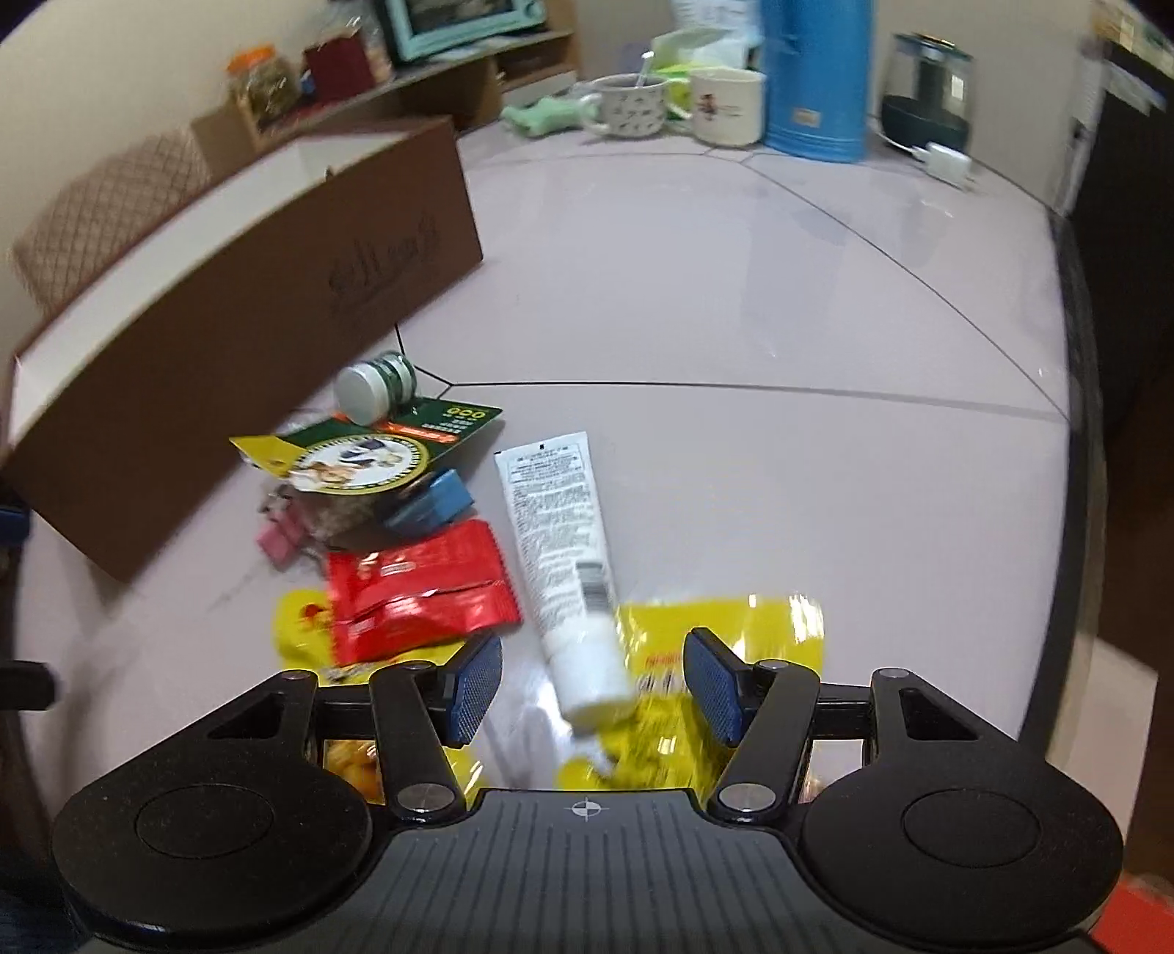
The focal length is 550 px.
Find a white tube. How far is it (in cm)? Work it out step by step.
Position in the image: (560, 543)
Endpoints: (527, 596), (611, 577)
Span in pixels = √((611 − 527)² + (596 − 577)²) = 86 px
True span ≈ 3.2 cm
Distance from the camera = focal length × true span / span in pixels = 550 × 3.2 / 86 = 20.5 cm
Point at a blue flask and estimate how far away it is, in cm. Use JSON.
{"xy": [815, 80], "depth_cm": 38.6}
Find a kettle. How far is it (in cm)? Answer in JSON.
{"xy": [928, 96], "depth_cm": 41.2}
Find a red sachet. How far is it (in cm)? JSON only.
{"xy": [417, 595], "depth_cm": 20.7}
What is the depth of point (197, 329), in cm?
22.2
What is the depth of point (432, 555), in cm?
21.8
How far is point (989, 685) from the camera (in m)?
0.175
